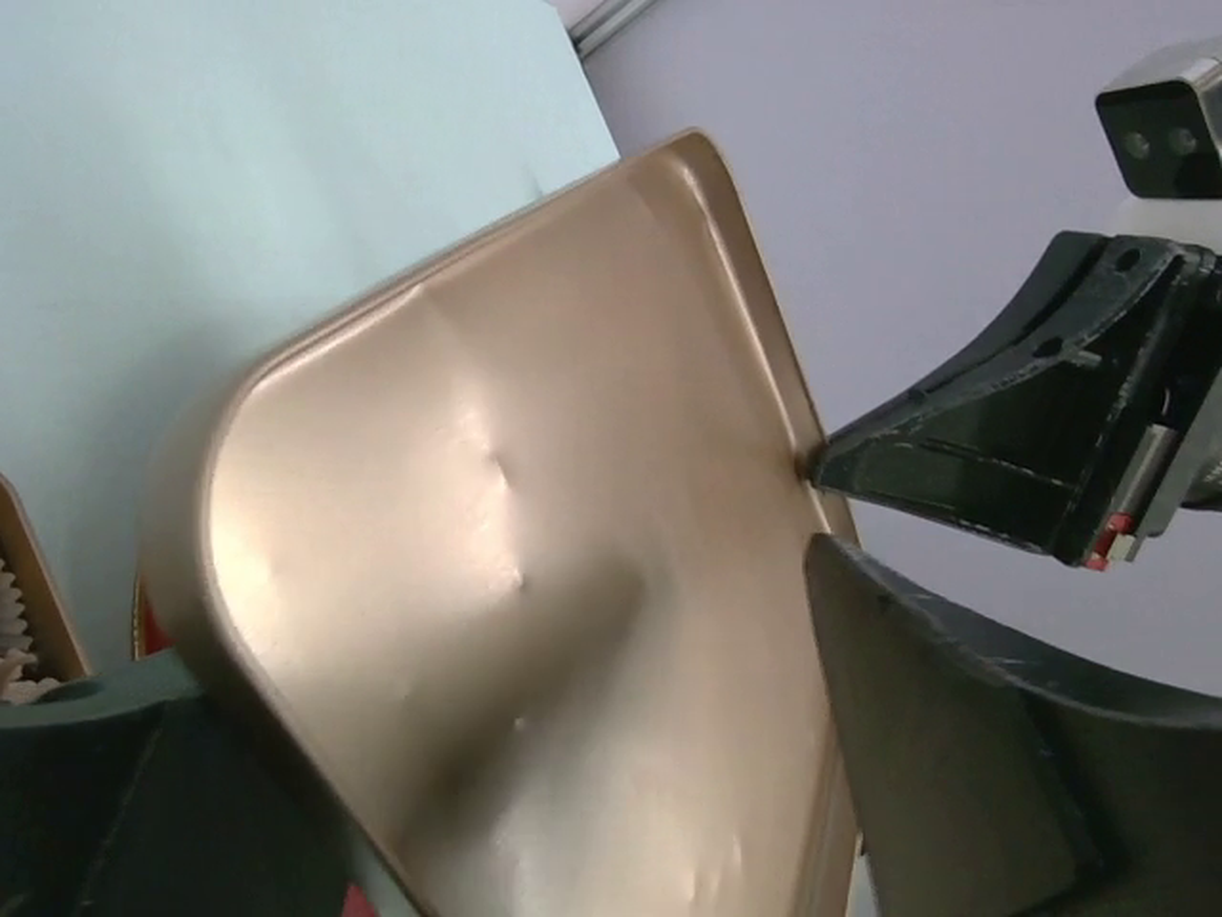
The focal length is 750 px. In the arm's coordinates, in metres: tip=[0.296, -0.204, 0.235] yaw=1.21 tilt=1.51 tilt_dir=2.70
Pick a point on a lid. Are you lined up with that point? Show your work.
Lid: pixel (516, 535)
Going straight down, the gripper lands at: (608, 552)
Gap right in the image ≈ -0.027 m
Gap up in the image ≈ -0.009 m (measured parallel to the ground, though from here the point appears above the landing spot)
Image right, in the arm's axes = (cos(yaw), sin(yaw)) = (cos(1.21), sin(1.21)) = (0.353, 0.936)
Image up, in the arm's axes = (-sin(yaw), cos(yaw)) = (-0.936, 0.353)
Move = gap right × image right + gap up × image up = -0.027 × (0.353, 0.936) + (-0.009) × (-0.936, 0.353) = (-0.001, -0.028) m
New position = tip + move = (0.296, -0.204) + (-0.001, -0.028) = (0.295, -0.232) m
Distance to move = √((-0.001)² + (-0.028)²) = 0.028 m
Lined up (within 0.02 m)? 0.028 ≥ 0.02, so no
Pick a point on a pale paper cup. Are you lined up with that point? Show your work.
Pale paper cup: pixel (20, 621)
Going straight down, the gripper lands at: (608, 552)
Gap right in the image ≈ -0.052 m
Gap up in the image ≈ 0.021 m (measured parallel to the ground, though from here the point appears below the landing spot)
Image right, in the arm's axes = (cos(yaw), sin(yaw)) = (cos(1.21), sin(1.21)) = (0.353, 0.936)
Image up, in the arm's axes = (-sin(yaw), cos(yaw)) = (-0.936, 0.353)
Move = gap right × image right + gap up × image up = -0.052 × (0.353, 0.936) + 0.021 × (-0.936, 0.353) = (-0.038, -0.041) m
New position = tip + move = (0.296, -0.204) + (-0.038, -0.041) = (0.258, -0.245) m
Distance to move = √((-0.038)² + (-0.041)²) = 0.056 m
Lined up (within 0.02 m)? 0.056 ≥ 0.02, so no
